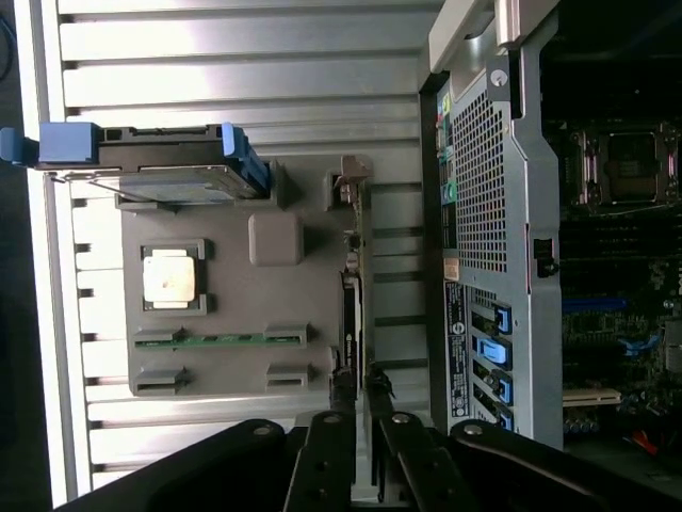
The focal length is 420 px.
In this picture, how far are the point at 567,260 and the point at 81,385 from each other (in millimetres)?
443

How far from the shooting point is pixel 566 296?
1.194 ft

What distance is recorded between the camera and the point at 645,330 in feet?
1.206

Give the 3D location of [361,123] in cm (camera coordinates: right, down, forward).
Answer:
(1.9, -12.2, 37.3)

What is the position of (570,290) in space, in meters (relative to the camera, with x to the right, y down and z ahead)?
(0.201, 0.026, 0.363)

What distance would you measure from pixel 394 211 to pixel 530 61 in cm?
17.5

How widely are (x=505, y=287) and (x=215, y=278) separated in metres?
0.241

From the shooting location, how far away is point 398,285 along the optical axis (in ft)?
1.240

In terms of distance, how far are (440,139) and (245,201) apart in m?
0.166

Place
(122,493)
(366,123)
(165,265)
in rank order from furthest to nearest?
(366,123) > (165,265) > (122,493)

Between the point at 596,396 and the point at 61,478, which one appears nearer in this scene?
the point at 596,396

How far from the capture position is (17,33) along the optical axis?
1.211ft

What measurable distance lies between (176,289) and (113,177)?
142mm

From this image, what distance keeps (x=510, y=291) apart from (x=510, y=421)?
2.90 inches

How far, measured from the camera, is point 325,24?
368 millimetres

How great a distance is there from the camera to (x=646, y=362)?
36.9cm

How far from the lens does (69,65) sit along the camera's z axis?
367 millimetres

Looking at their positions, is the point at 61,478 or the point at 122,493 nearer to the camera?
the point at 122,493

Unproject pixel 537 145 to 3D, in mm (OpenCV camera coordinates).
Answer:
(102, -59, 215)

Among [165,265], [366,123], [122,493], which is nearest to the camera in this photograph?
[122,493]

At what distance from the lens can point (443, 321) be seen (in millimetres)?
365

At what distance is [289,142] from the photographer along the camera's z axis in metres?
0.372
